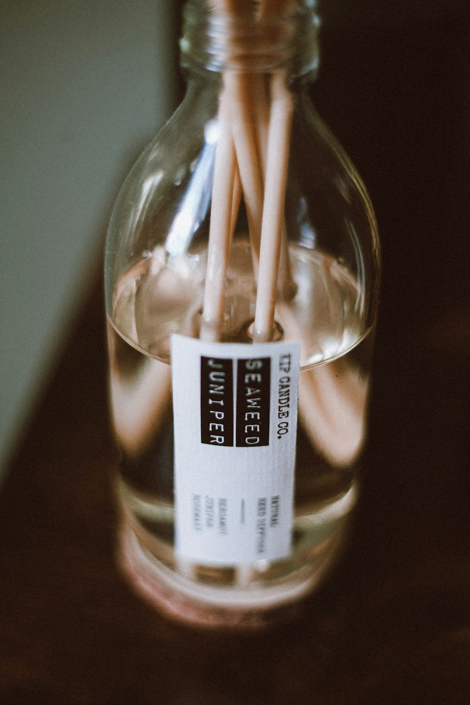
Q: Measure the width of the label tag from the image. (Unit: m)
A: Roughly 0.027 m.
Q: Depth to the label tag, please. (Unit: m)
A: It's about 0.247 m away.
